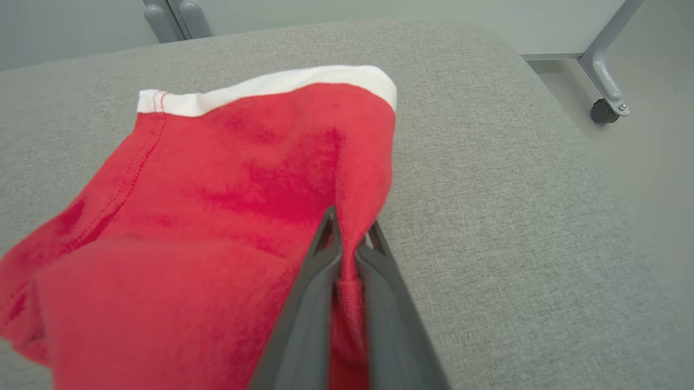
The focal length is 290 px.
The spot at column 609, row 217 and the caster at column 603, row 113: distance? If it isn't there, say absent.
Roughly 73.7 centimeters

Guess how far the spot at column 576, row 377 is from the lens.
Roughly 16.0 centimeters

